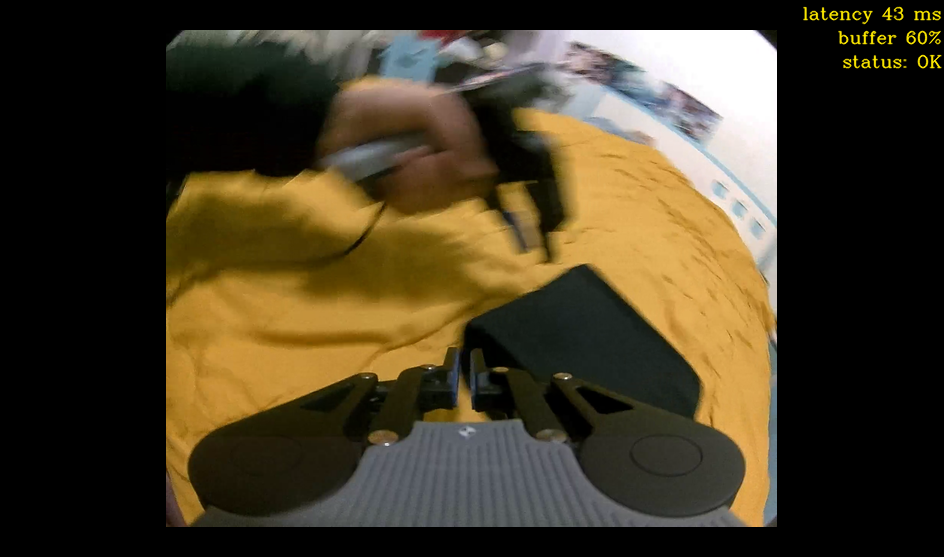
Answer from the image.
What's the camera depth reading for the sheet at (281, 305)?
18.1 centimeters

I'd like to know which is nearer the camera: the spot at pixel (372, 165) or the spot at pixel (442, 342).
The spot at pixel (372, 165)

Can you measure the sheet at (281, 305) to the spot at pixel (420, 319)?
11.1 centimeters

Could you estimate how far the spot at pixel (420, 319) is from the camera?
22.6 centimeters

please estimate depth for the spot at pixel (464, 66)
194.7 centimeters

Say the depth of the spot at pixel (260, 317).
16.6 centimeters

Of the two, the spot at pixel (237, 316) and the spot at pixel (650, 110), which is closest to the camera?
The spot at pixel (237, 316)

